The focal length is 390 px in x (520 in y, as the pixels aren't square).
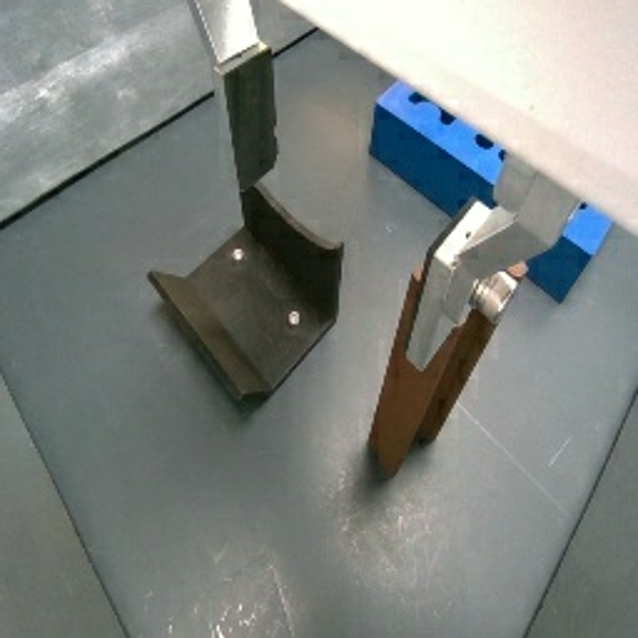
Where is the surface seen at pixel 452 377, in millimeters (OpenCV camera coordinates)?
(86, 27, 238)

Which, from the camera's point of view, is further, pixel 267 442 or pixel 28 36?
pixel 28 36

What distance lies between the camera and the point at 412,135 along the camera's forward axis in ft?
1.281

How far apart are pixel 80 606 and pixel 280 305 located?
0.211 metres

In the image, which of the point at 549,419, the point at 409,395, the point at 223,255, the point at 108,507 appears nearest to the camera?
the point at 409,395

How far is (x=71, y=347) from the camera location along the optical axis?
1.086 ft

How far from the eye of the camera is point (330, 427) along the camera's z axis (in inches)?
11.93

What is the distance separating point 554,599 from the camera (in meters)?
0.243

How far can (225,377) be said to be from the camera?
0.281 metres

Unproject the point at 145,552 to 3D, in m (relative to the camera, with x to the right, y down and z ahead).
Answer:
(-0.113, 0.119, 0.263)

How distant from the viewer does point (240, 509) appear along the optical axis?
0.905 ft

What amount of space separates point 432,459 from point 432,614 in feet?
0.256

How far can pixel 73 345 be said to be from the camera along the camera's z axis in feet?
1.090

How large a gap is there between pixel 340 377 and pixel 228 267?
0.130m

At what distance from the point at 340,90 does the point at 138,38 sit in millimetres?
242

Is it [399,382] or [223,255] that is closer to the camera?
[399,382]

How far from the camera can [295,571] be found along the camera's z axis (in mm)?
259

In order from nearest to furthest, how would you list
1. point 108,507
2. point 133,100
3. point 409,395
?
point 409,395, point 108,507, point 133,100

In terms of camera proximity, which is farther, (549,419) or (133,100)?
(133,100)

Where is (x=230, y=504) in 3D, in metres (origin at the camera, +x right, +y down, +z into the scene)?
(-0.058, 0.100, 0.277)

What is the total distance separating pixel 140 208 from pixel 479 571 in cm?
38.9

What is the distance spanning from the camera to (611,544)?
246 millimetres

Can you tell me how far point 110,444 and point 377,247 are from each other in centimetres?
26.6
